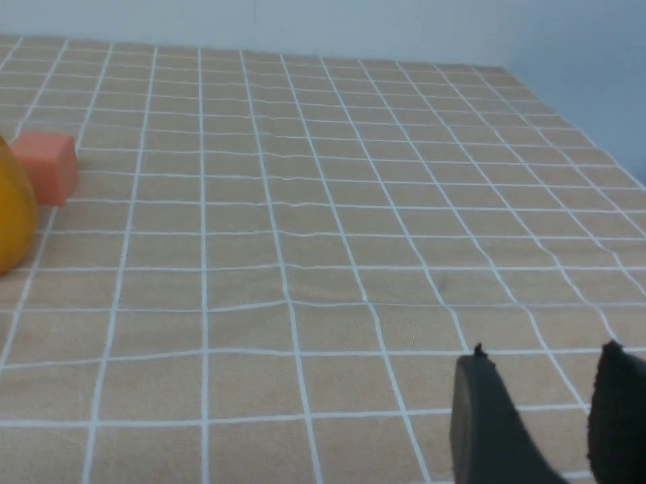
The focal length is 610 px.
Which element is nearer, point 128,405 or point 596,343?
point 128,405

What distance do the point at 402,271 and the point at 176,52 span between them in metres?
0.48

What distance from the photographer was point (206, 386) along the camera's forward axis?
0.948 ft

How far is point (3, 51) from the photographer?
2.194 feet

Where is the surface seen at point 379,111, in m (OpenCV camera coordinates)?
(0.058, -0.134, 0.631)

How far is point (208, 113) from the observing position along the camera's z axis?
1.903ft

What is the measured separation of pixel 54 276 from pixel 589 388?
298mm

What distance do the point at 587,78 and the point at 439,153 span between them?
0.38 meters

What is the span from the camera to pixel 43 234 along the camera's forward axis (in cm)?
38.1

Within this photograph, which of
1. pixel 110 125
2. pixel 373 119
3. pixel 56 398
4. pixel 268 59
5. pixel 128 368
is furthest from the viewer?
pixel 268 59

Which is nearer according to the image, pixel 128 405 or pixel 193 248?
pixel 128 405

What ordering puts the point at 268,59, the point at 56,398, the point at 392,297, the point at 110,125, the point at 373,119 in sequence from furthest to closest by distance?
the point at 268,59 → the point at 373,119 → the point at 110,125 → the point at 392,297 → the point at 56,398

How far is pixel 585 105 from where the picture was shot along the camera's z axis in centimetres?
84.2

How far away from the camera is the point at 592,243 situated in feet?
1.47

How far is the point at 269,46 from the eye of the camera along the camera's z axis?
0.76 meters

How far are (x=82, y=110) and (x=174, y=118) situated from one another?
0.272ft

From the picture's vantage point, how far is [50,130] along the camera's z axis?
0.51 metres

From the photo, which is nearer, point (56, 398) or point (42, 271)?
point (56, 398)

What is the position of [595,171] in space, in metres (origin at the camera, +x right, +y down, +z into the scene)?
(0.244, -0.063, 0.558)

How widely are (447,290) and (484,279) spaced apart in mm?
31

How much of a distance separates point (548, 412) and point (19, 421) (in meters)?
0.24

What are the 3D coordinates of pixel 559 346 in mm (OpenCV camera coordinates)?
(132, 59, 345)

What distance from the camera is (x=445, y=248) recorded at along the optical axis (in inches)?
16.53
